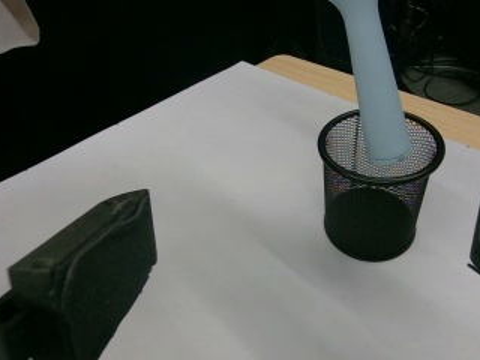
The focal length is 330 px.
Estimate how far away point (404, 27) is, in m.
1.794
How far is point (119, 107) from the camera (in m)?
0.816
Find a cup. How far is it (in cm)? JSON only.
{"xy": [375, 192], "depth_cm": 22.3}
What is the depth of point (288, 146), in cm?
40.2
